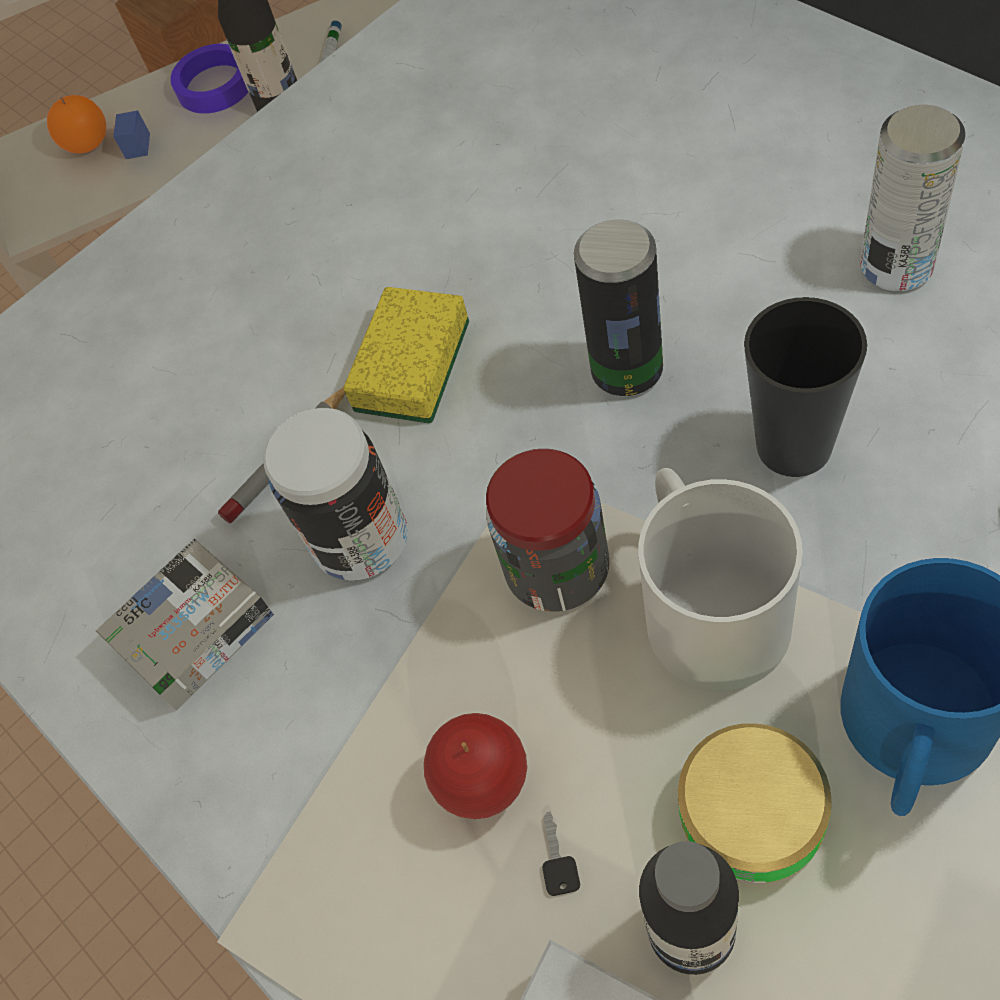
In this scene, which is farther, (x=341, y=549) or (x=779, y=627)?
(x=341, y=549)

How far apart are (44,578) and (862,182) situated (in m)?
0.691

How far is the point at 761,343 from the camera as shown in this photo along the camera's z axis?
756mm

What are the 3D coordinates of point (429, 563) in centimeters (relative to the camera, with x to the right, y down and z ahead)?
(-4.9, 4.4, 81.7)

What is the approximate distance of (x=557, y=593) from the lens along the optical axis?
2.464 ft

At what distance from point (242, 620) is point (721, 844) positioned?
0.342 meters

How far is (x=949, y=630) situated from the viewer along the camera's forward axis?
700 mm

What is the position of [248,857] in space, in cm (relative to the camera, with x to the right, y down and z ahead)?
(-15.5, 22.1, 73.1)

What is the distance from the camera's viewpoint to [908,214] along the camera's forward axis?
801mm

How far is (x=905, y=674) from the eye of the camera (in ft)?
2.358

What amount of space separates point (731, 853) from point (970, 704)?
177mm

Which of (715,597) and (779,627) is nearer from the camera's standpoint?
(779,627)

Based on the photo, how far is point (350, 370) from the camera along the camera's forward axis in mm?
877

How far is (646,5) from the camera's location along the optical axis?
3.534 ft

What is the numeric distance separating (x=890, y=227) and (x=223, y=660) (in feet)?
1.785

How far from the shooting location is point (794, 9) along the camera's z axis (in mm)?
1044

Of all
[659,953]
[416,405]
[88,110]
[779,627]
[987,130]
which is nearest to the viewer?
[659,953]
